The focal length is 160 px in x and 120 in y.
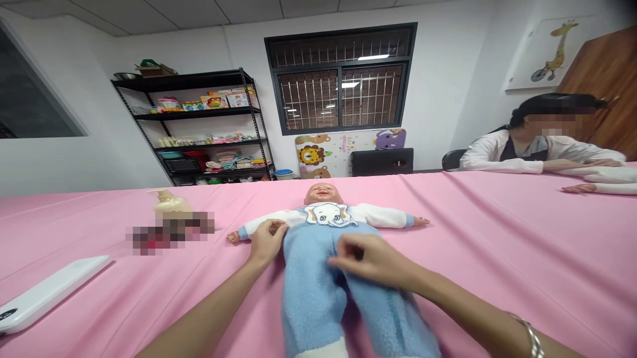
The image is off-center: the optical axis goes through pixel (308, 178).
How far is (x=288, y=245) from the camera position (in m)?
0.314

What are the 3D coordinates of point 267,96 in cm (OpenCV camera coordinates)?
(-51.0, -136.3, 199.5)

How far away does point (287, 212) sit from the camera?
0.433 m

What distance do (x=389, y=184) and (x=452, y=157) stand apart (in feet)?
3.107

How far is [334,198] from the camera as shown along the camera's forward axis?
0.432m

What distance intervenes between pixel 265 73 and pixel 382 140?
191.1 centimetres

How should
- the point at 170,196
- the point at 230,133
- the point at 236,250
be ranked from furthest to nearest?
the point at 230,133, the point at 170,196, the point at 236,250

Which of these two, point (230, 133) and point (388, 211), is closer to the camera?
point (388, 211)

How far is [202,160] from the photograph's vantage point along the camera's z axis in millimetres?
2427

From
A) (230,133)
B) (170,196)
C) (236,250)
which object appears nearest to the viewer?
(236,250)

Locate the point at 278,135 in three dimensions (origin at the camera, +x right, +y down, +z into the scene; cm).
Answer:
(-41.7, -81.1, 223.5)

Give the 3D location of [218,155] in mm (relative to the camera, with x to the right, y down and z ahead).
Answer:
(-1371, -468, 2433)

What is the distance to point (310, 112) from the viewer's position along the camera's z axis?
7.903ft

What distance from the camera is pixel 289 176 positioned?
2389 mm

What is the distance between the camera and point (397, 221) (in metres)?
0.388

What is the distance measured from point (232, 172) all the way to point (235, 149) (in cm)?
46.5

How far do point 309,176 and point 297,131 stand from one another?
33.93 inches

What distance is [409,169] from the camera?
2523 millimetres

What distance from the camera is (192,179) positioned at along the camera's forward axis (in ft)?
8.699

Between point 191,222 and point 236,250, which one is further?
point 191,222

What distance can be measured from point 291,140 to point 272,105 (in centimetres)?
61.2

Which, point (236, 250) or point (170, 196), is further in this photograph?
point (170, 196)

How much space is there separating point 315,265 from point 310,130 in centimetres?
228.7
